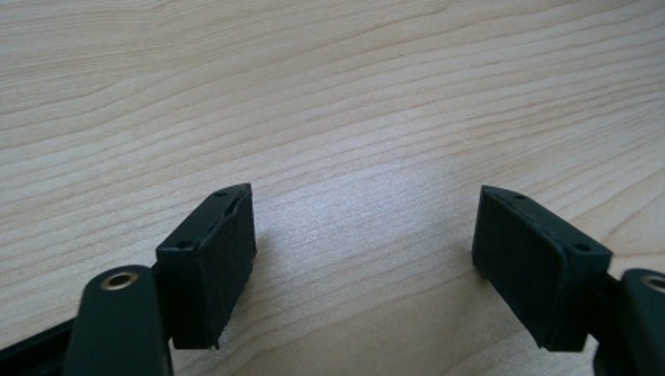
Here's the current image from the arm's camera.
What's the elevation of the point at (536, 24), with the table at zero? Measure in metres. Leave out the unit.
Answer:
0.000
